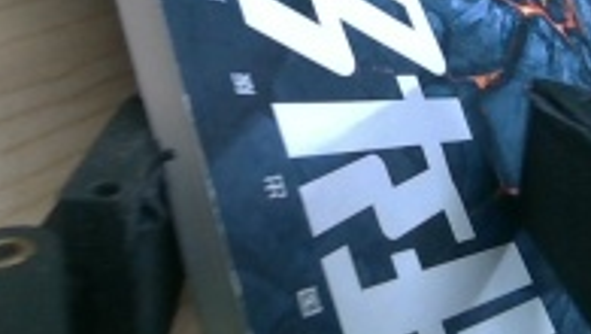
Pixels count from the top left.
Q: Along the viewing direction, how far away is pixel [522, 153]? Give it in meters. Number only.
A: 0.101
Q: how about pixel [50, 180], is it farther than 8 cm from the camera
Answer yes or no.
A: yes
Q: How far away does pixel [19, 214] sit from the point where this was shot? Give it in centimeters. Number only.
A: 11.2
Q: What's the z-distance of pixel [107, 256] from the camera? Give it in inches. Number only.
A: 2.6
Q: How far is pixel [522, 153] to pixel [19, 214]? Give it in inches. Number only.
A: 3.3
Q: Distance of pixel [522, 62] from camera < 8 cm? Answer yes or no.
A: no
